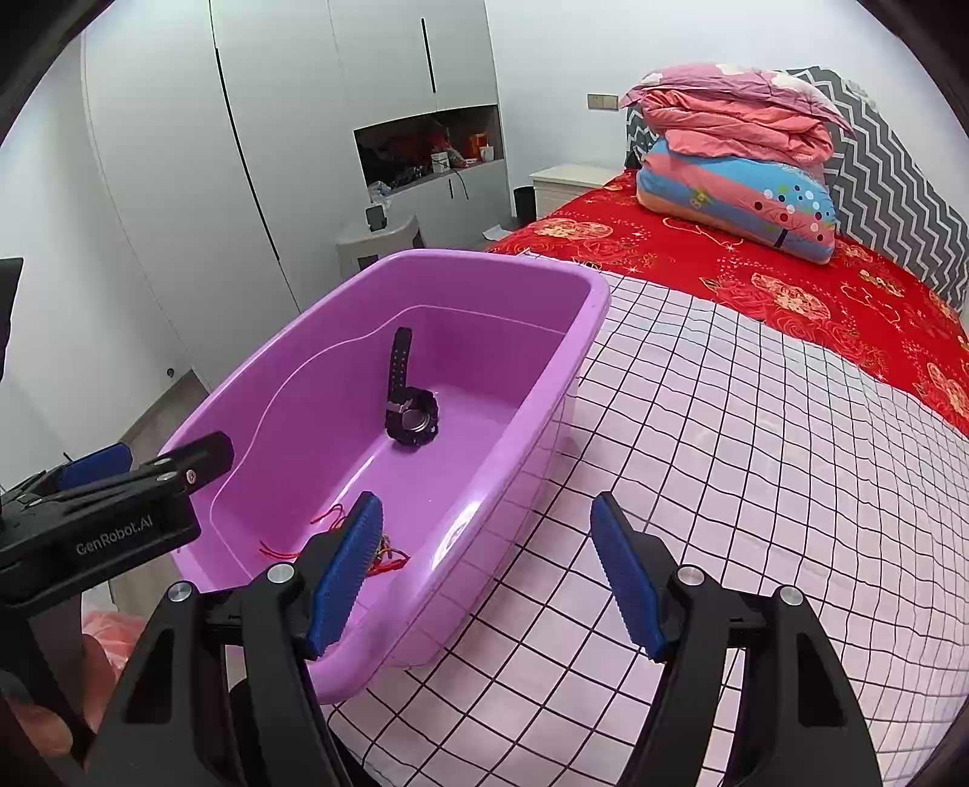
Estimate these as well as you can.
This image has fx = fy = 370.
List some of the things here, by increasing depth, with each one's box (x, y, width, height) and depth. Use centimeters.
1. red string bracelet: [259, 503, 151, 75]; 33.6 cm
2. black wristwatch: [385, 327, 53, 120]; 41.3 cm
3. gray plastic stool: [336, 214, 89, 67]; 120.9 cm
4. white nightstand: [531, 164, 93, 55]; 154.5 cm
5. black trash can: [514, 186, 23, 42]; 188.9 cm

